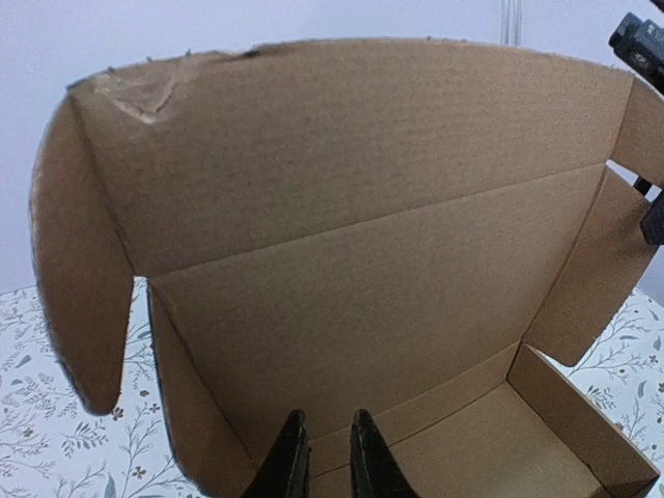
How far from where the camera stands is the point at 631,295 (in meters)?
0.39

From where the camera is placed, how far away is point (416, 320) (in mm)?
157

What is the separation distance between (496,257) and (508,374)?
0.634 feet

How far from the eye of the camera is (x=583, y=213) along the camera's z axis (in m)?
0.18

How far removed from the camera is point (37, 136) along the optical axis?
405 mm

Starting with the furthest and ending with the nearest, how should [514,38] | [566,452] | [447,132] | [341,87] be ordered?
[514,38], [566,452], [447,132], [341,87]

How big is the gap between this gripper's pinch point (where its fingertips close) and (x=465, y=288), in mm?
99

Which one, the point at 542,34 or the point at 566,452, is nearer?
the point at 566,452

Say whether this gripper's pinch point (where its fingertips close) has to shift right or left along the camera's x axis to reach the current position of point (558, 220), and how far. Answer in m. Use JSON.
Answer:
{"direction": "right", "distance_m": 0.126}

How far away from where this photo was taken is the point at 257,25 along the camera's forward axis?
17.94 inches

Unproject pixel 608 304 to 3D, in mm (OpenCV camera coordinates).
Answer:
(184, 40, 181)

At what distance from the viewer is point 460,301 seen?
0.17 meters

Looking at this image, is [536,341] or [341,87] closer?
[341,87]

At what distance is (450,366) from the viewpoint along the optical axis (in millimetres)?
211

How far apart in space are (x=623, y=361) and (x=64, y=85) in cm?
83.7

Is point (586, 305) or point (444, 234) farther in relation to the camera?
point (586, 305)

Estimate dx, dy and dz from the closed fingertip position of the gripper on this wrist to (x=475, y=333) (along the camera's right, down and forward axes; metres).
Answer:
(0.089, 0.002, 0.105)

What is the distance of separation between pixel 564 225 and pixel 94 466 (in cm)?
43.5

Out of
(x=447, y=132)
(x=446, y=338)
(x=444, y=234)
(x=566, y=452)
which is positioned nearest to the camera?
(x=447, y=132)

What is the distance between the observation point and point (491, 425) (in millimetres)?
261

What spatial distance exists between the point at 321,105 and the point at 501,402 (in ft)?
1.02

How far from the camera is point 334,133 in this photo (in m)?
0.08

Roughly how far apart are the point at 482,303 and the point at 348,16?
508 millimetres

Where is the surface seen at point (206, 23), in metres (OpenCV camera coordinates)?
(-0.179, -0.323, 0.429)

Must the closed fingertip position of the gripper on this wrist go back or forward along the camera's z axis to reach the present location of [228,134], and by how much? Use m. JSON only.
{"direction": "back", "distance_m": 0.018}

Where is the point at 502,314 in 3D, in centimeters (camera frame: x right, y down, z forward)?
(10.9, 4.5, 20.2)

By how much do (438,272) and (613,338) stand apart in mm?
381
